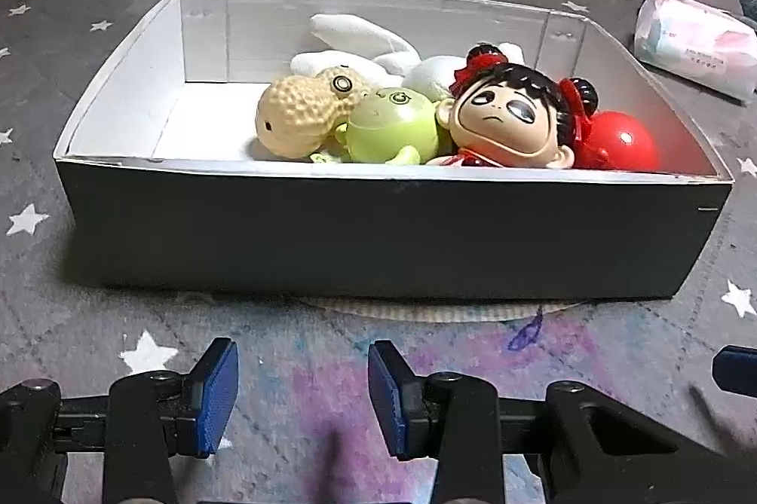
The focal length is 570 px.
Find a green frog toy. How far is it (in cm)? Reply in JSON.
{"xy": [392, 136], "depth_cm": 25.8}
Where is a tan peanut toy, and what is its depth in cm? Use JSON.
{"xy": [301, 121], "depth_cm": 27.7}
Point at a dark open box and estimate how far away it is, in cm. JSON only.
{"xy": [377, 238], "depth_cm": 21.3}
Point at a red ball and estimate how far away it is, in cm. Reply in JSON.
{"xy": [622, 144], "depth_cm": 23.0}
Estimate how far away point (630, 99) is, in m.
0.283
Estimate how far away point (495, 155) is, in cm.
23.5
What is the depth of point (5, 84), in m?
0.401
